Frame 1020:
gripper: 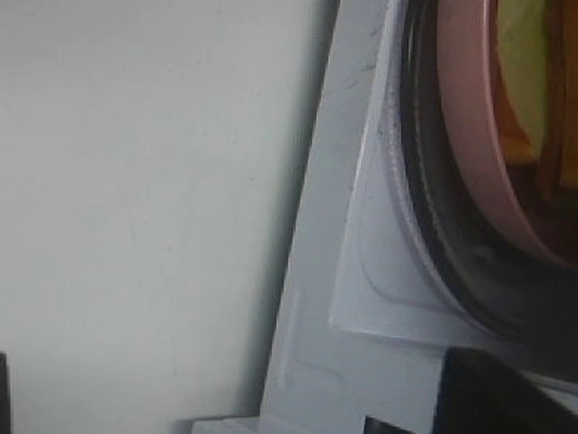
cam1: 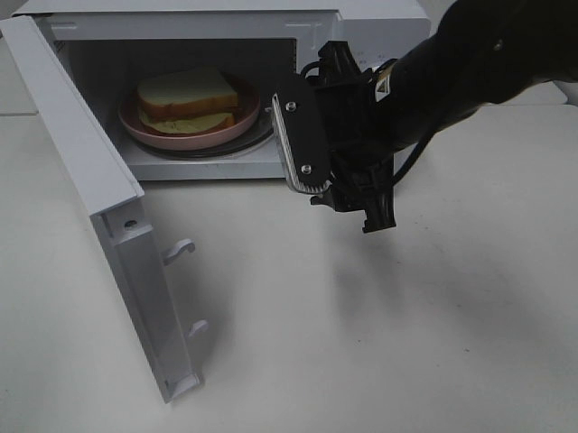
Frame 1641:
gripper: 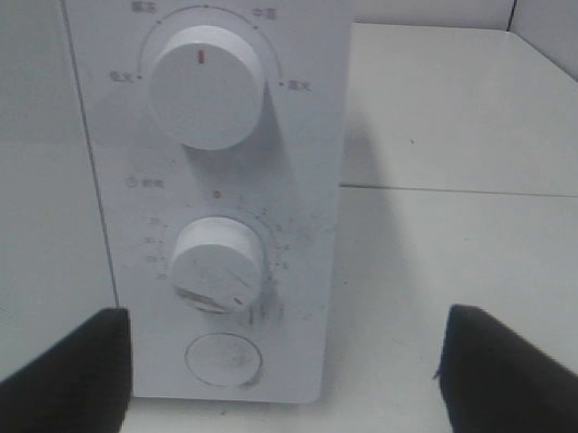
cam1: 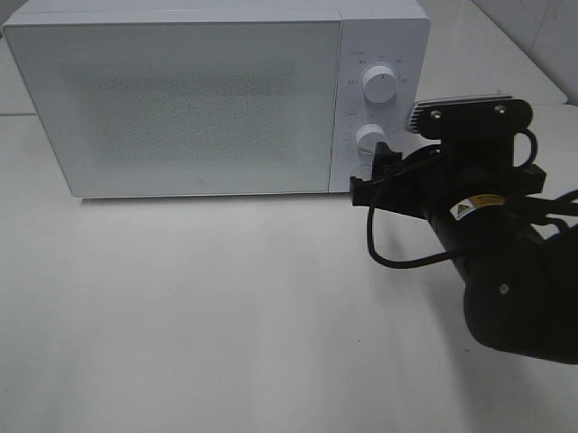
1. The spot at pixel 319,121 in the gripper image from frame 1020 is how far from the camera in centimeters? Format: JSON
{"estimate_cm": 32.1}
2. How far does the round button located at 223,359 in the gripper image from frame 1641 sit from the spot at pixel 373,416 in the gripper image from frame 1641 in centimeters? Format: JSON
{"estimate_cm": 9.3}
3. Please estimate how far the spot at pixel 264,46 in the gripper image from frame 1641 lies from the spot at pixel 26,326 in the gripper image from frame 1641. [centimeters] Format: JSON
{"estimate_cm": 17.3}
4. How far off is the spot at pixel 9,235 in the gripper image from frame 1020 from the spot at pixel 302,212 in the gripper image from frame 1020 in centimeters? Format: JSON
{"estimate_cm": 12.1}
